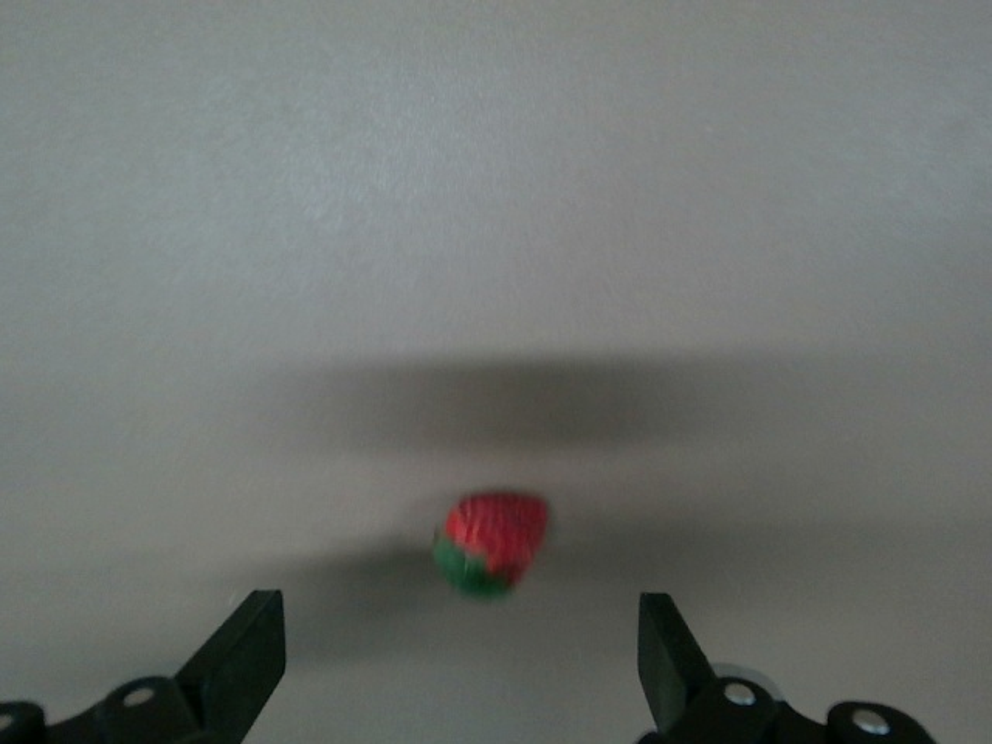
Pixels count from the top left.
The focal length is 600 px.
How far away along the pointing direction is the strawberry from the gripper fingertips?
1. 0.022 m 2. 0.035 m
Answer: 1
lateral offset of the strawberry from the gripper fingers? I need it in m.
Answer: 0.006 m right
